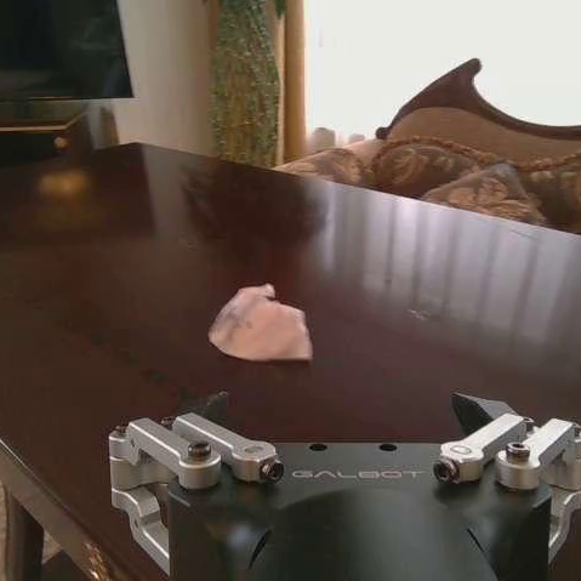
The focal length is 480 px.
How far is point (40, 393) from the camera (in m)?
0.245
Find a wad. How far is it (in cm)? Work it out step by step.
Pixel: (260, 330)
Endpoints: (214, 322), (306, 322)
Apparent span = 306 - 214 = 92 px
Real span ~ 5.6 cm
Distance from the camera = focal length * real span / apparent span = 480 * 5.6 / 92 = 29.2 cm
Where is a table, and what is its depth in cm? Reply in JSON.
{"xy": [507, 302], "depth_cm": 33.2}
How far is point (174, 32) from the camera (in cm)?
251.6
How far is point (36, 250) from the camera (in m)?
0.402
